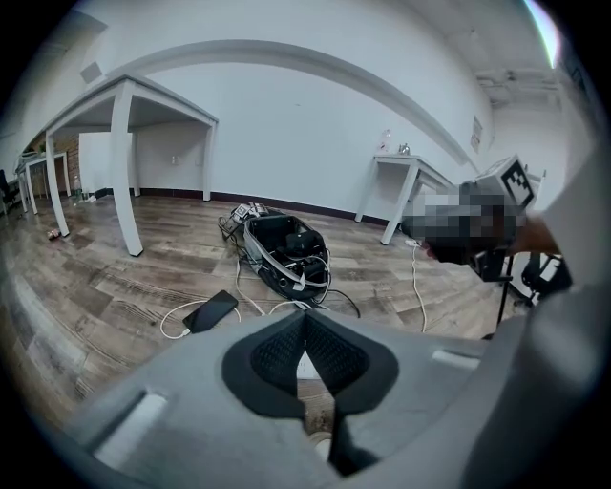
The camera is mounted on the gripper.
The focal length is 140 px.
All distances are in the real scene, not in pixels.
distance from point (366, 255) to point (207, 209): 126.3cm
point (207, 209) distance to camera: 103.5cm
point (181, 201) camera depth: 108.1cm
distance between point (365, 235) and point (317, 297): 94.5cm
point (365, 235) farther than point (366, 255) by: 33.9cm
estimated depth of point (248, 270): 58.0cm
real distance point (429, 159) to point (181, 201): 286.7cm
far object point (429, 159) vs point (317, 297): point (429, 159)
